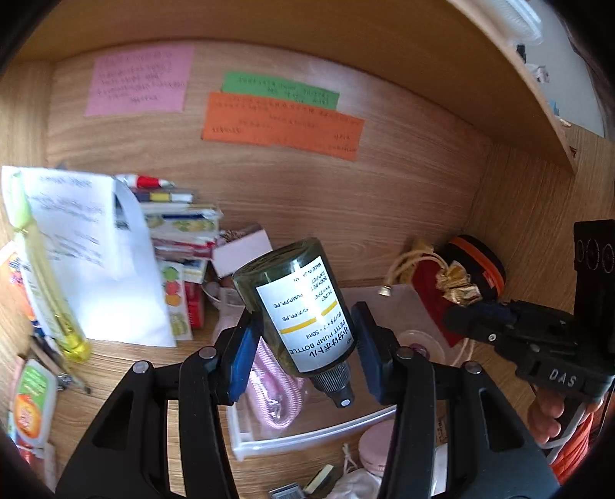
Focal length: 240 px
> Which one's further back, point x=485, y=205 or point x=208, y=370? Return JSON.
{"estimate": "point x=485, y=205"}
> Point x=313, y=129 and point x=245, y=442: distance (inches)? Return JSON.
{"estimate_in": 13.1}
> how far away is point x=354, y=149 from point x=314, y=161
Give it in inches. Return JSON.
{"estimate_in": 2.5}
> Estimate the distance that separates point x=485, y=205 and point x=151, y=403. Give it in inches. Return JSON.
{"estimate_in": 22.4}
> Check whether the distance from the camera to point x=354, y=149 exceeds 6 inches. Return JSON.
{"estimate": true}
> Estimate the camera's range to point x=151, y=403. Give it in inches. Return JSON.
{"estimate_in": 2.0}
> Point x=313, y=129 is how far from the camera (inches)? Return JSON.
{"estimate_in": 11.1}
